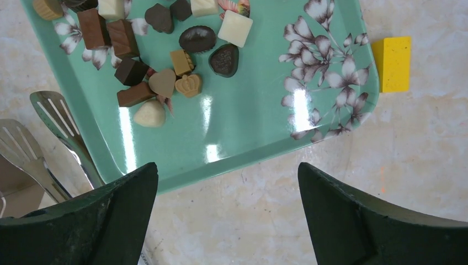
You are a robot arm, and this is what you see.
how much further forward from the fingertips to the green tray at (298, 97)
=> 11.0 centimeters.
Sideways move to line up with the green tray, please.
=> 7.2 centimeters to the right.
Would moving the gripper 30 centimeters in its pointing direction leave it still before the brown chocolate at (95, 32)?
=> No.
How far apart sideways are the gripper tips and the brown chocolate at (95, 32), and in what direction?
=> 13.4 centimeters to the left.
